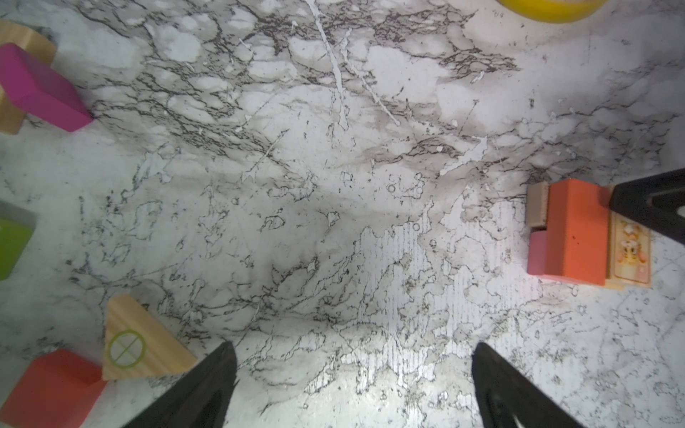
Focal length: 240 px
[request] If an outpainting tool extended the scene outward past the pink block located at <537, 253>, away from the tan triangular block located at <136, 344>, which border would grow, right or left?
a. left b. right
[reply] b
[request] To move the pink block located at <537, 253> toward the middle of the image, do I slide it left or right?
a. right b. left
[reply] b
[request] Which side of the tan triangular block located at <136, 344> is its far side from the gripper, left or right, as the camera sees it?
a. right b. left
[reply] b
